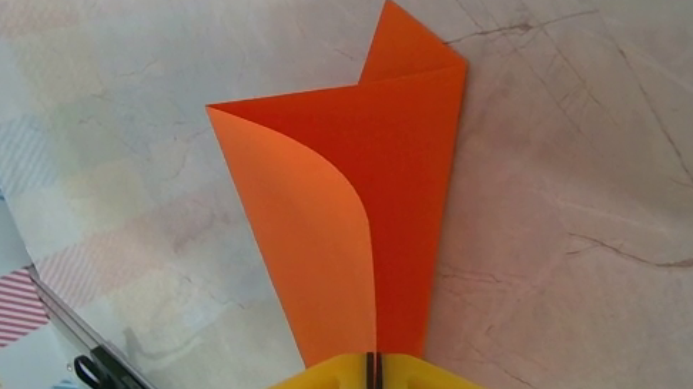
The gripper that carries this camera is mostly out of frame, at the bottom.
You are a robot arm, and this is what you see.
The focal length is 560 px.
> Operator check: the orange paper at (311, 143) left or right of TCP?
left
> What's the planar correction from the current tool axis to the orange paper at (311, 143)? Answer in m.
left 0.013 / up 0.027
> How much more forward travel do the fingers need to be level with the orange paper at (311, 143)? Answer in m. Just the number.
0.039
